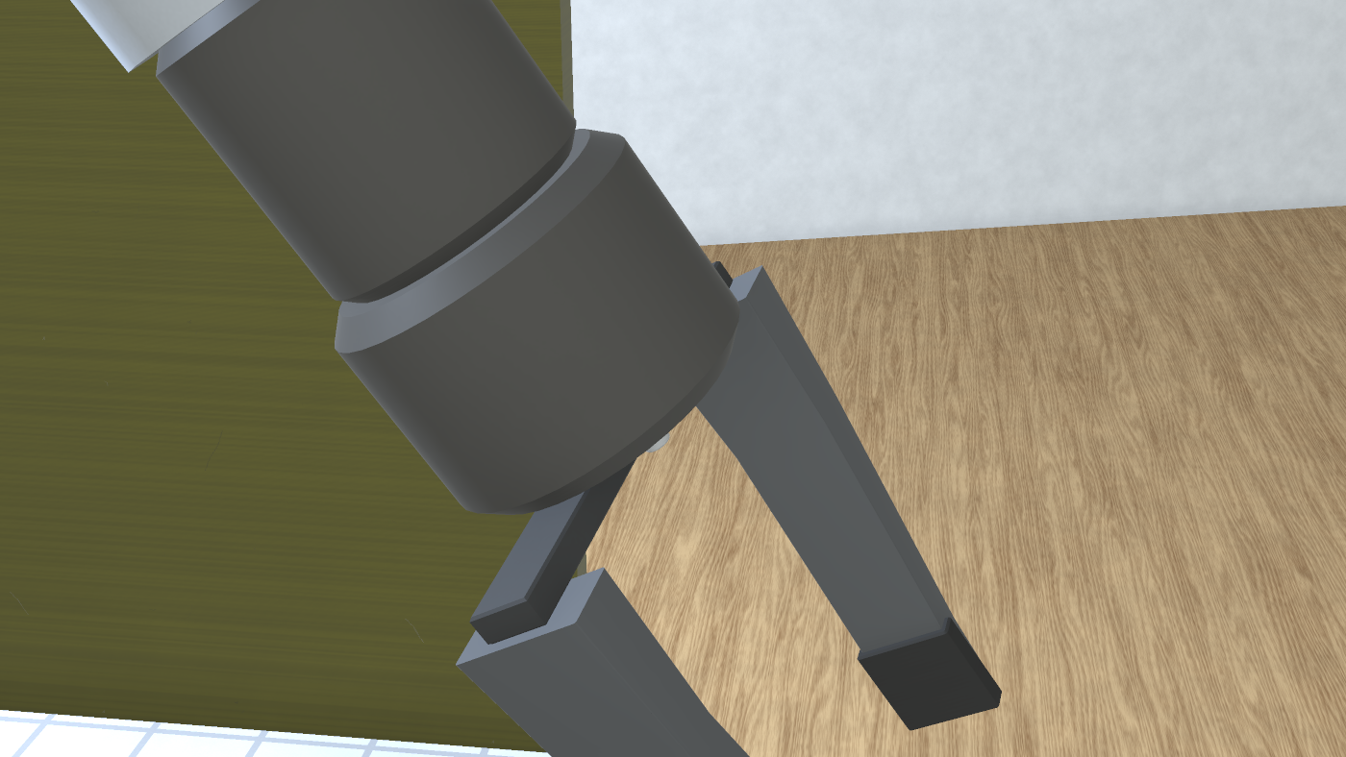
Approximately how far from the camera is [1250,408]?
280.2 centimetres

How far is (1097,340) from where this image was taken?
311.3 cm

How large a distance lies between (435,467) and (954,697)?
5.52 inches

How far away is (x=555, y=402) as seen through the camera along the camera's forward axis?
0.266 metres

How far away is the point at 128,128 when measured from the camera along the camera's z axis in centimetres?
65.1

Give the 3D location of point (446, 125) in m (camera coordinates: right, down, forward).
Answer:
(-0.036, -0.040, 0.257)

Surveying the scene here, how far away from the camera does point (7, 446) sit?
71.5 cm

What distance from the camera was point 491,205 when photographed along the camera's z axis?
26.1 cm

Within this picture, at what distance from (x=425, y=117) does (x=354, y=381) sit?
43.6 centimetres

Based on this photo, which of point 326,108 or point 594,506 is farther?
point 594,506

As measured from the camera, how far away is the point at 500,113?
10.33 inches

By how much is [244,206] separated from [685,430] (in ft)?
6.838

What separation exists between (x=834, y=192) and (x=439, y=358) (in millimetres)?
3489

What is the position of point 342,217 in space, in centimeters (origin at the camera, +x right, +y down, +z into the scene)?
(-5.3, -2.6, 26.1)

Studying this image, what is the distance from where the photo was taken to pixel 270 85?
0.251 m

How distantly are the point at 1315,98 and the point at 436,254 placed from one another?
3.963 meters

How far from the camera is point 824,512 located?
351 mm

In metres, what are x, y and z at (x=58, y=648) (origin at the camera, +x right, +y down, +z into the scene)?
(-0.285, 0.126, 0.753)
